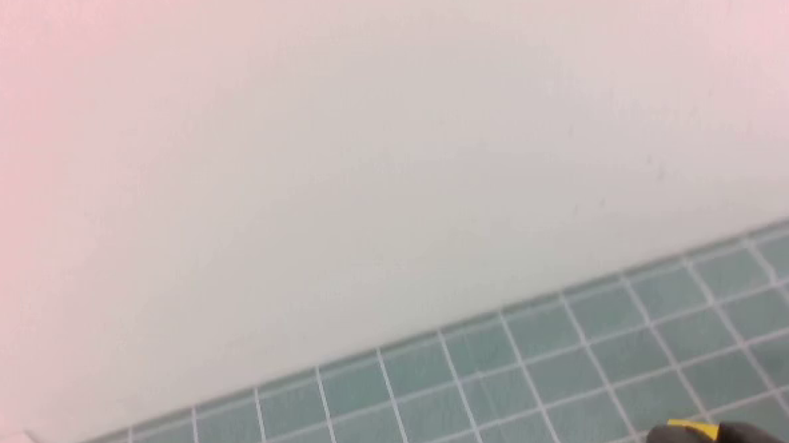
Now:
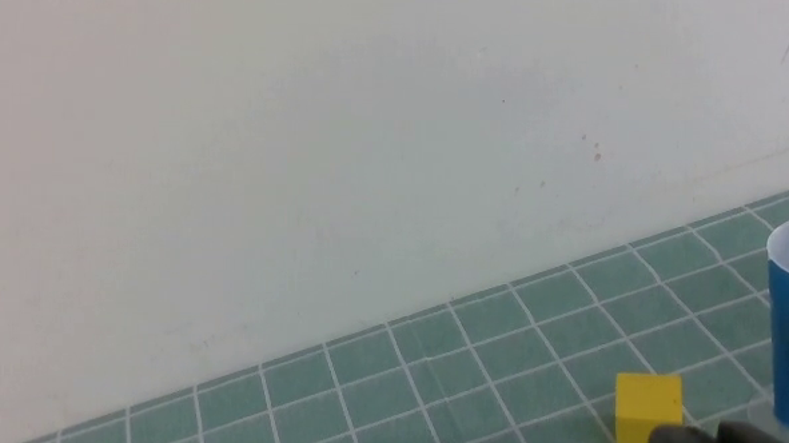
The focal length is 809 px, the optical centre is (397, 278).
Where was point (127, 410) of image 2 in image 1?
[193, 411]
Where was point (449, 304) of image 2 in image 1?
[500, 313]
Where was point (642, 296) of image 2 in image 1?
[694, 319]
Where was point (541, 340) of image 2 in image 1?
[591, 362]
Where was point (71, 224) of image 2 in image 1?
[143, 260]
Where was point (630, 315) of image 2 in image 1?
[681, 339]
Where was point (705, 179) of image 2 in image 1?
[765, 194]
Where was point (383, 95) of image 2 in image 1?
[449, 134]
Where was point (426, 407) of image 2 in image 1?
[479, 429]
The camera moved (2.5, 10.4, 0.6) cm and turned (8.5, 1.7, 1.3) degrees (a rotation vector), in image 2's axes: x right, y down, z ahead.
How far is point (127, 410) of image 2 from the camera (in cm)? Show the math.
In image 1: (193, 411)
Lens distortion: small
Without the rotation = (193, 411) rotated by (-8.5, -1.7, -1.3) degrees = (164, 545)
Shift in y = 545 - 410 = 135 px
Pixels from centre = 545 - 278 = 267 px
Depth = (focal length * move down - pixels from centre * move ahead) / shift = (809 * 10.4 - 267 * 0.6) / 135 = (8413.6 - 160.2) / 135 = 8253.4 / 135 = 61.1 cm
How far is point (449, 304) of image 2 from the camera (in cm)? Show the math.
In image 1: (500, 313)
Lens distortion: small
Without the rotation = (500, 313) rotated by (-8.5, -1.7, -1.3) degrees = (479, 432)
Shift in y = 432 - 304 = 128 px
Pixels from centre = 432 - 278 = 154 px
Depth = (focal length * move down - pixels from centre * move ahead) / shift = (809 * 10.4 - 154 * 0.6) / 128 = (8413.6 - 92.4) / 128 = 8321.2 / 128 = 65.0 cm
